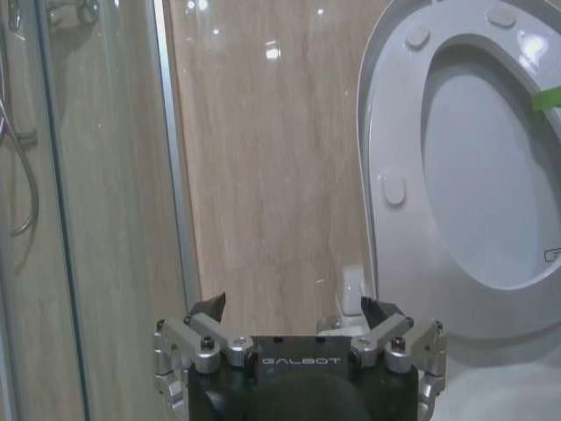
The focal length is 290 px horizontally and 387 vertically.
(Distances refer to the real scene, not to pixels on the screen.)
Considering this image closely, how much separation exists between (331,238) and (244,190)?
0.816ft

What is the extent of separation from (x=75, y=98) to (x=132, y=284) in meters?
0.391

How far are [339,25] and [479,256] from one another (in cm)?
54.4

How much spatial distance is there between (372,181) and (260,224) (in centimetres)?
38.2

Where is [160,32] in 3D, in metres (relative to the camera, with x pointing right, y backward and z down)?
(-0.290, -0.670, -0.333)

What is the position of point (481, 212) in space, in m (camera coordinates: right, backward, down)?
(0.324, -0.453, -0.006)

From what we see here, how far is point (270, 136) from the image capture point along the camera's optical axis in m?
0.756

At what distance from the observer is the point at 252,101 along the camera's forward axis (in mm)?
762

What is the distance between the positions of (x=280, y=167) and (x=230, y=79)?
0.231m

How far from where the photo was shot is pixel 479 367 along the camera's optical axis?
0.431 metres

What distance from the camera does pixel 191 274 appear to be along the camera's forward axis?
2.359ft

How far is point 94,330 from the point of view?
0.741m

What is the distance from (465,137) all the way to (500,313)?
212 millimetres

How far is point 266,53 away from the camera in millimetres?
761

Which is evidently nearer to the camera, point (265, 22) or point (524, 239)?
point (524, 239)

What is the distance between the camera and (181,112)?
72.5cm

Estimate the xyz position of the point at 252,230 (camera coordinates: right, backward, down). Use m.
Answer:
(-0.079, -0.758, 0.026)

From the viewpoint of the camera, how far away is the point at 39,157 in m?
0.734

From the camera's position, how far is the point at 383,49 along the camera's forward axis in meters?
0.460

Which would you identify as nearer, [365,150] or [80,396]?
[365,150]
